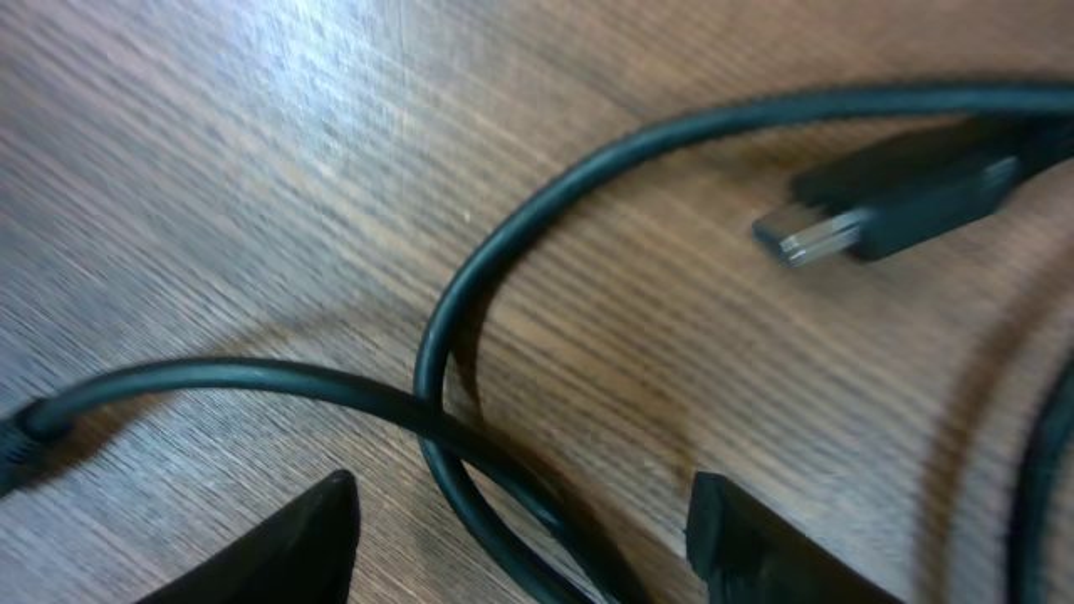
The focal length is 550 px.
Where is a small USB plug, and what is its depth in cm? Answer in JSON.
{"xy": [896, 193], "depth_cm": 9.1}
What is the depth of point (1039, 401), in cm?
9.8
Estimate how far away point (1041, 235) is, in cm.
9.7
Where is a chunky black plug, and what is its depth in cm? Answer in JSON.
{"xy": [24, 445], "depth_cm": 12.0}
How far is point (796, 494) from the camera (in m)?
0.104
